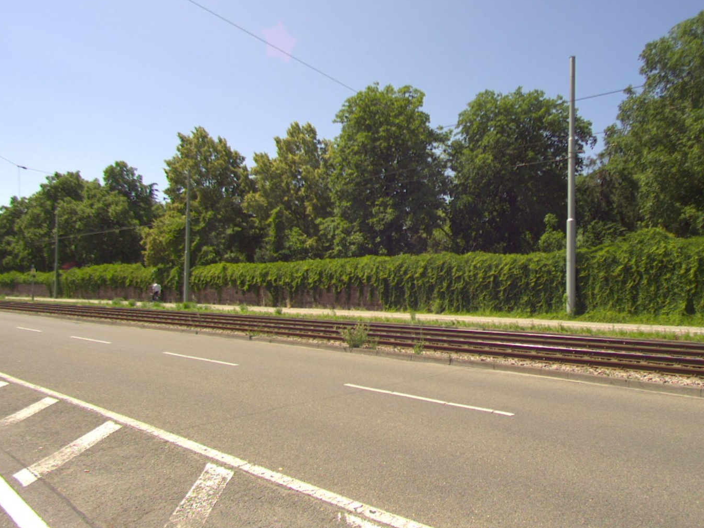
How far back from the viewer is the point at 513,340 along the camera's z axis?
14.4m

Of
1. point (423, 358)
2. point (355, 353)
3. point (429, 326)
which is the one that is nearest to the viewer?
point (423, 358)

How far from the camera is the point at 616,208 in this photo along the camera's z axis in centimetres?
3815

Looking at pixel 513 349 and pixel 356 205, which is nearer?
pixel 513 349

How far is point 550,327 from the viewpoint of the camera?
17664mm

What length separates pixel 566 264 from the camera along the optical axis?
2082 centimetres

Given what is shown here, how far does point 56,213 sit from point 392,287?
210 feet

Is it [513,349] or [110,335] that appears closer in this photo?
[513,349]

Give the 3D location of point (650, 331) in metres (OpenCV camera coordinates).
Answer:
(8.72, 1.91, 14.50)

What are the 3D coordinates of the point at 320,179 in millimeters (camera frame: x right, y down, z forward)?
(-2561, -6892, 44683)

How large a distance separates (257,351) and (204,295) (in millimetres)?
30348

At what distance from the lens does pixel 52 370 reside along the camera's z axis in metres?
9.78

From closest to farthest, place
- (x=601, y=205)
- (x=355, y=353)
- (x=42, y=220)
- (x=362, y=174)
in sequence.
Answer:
(x=355, y=353), (x=362, y=174), (x=601, y=205), (x=42, y=220)

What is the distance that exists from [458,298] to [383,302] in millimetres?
4816

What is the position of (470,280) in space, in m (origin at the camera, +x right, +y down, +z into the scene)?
(5.60, 0.73, 24.07)

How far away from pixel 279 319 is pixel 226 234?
21.0 meters

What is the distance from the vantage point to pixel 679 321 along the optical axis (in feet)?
56.7

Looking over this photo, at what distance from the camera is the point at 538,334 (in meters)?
16.2

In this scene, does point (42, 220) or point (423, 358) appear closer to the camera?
point (423, 358)

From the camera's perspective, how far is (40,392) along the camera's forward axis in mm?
7648

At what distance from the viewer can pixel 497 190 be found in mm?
32124

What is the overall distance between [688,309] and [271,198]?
110 feet

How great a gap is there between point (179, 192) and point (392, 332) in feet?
127
